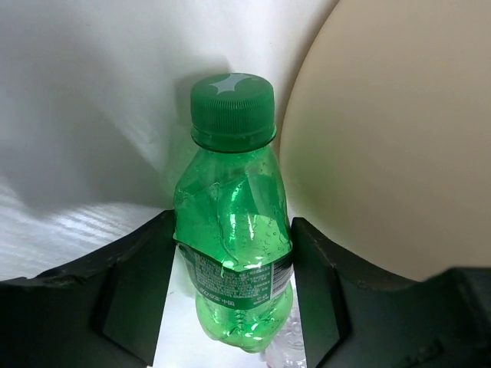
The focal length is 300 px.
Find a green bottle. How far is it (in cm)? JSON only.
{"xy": [232, 230], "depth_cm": 11.4}
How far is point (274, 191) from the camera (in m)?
0.118
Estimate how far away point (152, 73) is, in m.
0.111
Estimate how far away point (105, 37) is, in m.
0.096
